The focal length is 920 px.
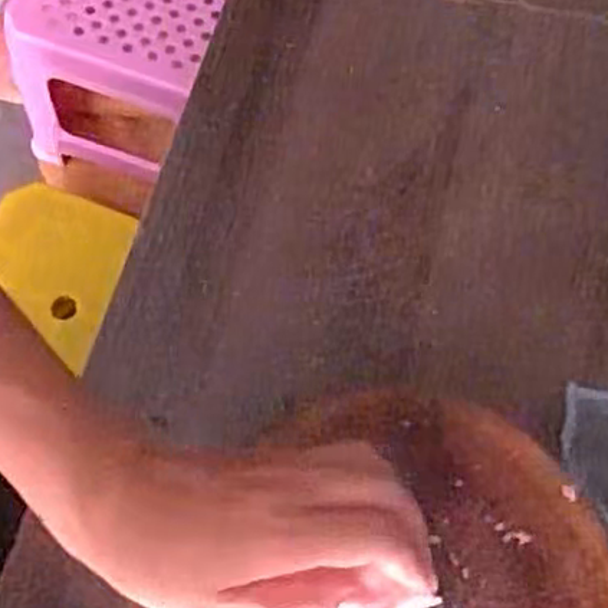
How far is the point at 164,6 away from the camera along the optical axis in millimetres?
876

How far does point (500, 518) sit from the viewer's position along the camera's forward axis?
406 millimetres

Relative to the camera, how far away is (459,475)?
410 millimetres

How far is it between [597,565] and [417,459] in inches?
3.47

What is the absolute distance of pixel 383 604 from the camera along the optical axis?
1.216ft

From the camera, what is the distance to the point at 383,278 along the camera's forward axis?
473mm

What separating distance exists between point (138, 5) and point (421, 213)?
51.3cm

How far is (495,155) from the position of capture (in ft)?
1.62

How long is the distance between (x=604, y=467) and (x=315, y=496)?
16.7 cm

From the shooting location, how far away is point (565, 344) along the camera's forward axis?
0.46 meters

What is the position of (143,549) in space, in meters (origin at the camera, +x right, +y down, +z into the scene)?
(-0.060, 0.092, 0.355)

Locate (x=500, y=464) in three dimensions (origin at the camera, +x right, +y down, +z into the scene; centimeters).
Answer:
(8.8, 7.1, 41.3)

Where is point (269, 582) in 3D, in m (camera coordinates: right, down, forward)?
(-0.013, 0.105, 0.356)

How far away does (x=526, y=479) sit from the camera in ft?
1.35

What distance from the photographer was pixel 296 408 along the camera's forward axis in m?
0.42

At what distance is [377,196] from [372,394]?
0.378 feet

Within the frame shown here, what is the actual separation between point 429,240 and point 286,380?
107 millimetres
